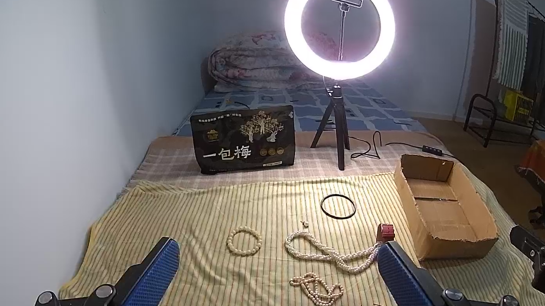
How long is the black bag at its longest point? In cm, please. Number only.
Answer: 23.7
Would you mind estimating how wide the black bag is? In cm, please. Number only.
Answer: 14.0
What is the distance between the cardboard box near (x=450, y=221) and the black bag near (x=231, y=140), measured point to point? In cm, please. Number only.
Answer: 51.7
